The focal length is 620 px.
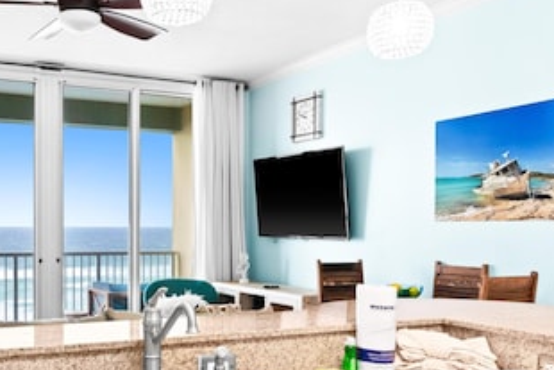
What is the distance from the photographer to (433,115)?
14.9 ft

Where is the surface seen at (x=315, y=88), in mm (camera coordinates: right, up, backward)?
(304, 828, -5686)

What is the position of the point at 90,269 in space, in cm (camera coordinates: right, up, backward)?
(-211, -94, -672)

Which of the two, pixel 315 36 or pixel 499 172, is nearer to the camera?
pixel 499 172

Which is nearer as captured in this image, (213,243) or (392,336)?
(392,336)

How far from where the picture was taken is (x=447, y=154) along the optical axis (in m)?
4.36

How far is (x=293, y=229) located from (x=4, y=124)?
288 centimetres

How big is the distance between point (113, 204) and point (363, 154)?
2.47 meters

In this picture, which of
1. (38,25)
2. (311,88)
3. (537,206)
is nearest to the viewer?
(537,206)

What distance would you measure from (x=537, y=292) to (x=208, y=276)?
3215mm

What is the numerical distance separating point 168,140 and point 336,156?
221cm

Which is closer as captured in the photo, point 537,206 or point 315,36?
point 537,206

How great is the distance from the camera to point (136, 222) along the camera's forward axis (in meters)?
5.94

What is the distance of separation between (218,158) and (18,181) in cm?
199

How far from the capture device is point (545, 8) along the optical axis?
393cm

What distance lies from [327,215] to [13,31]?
2.90 meters

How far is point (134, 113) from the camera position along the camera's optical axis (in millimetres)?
6003

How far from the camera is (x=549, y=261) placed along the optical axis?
3.75m

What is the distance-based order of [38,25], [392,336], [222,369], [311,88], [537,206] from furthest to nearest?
[311,88] → [38,25] → [537,206] → [392,336] → [222,369]

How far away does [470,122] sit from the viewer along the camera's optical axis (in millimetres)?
4217

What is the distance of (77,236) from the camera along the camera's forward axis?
229 inches

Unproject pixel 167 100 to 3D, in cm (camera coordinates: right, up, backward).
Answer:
(-118, 89, -661)

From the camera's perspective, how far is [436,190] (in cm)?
442
